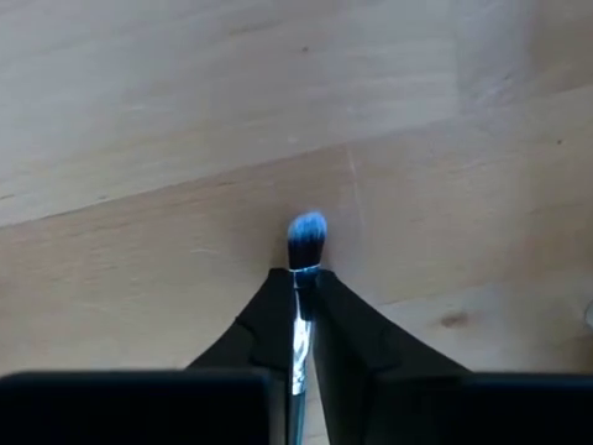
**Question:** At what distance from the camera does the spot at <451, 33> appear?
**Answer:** Roughly 85 millimetres.

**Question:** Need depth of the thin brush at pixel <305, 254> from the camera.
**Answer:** Roughly 101 millimetres.

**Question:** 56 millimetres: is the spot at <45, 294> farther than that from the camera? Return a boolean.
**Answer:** True

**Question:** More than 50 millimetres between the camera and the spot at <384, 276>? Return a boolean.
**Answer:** True

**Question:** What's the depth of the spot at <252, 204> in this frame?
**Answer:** Roughly 95 millimetres.

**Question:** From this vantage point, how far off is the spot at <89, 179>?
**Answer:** Roughly 89 millimetres.

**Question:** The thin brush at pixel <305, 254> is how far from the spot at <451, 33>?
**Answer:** Roughly 58 millimetres.

